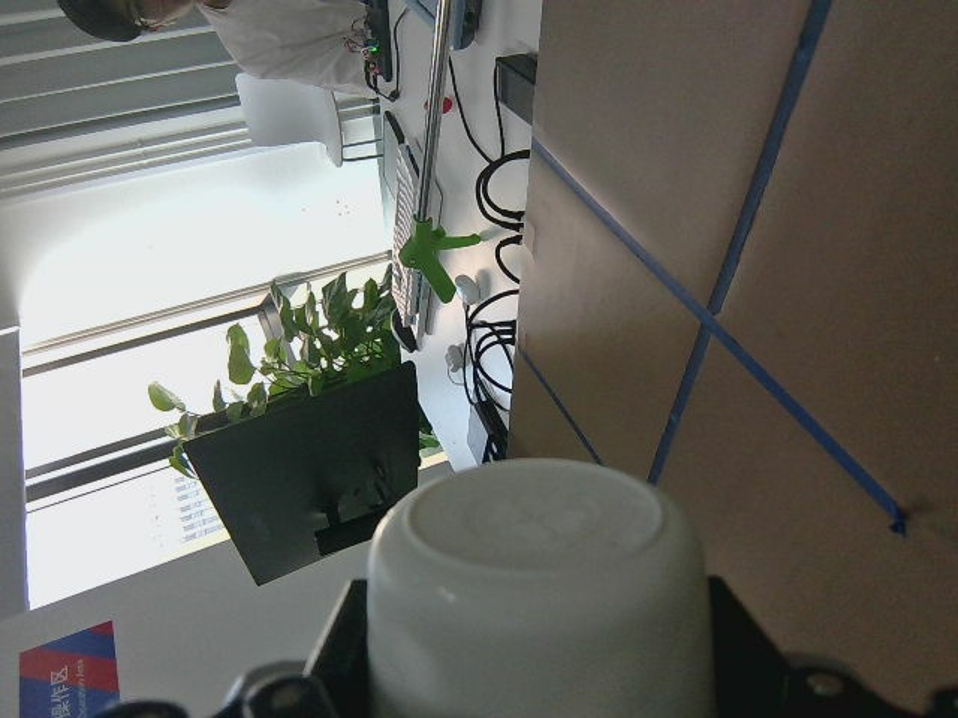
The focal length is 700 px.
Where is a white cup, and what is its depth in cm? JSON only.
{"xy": [541, 587], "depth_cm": 10.2}
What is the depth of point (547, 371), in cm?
70.4
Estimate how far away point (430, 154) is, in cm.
82.0
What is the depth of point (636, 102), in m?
0.440
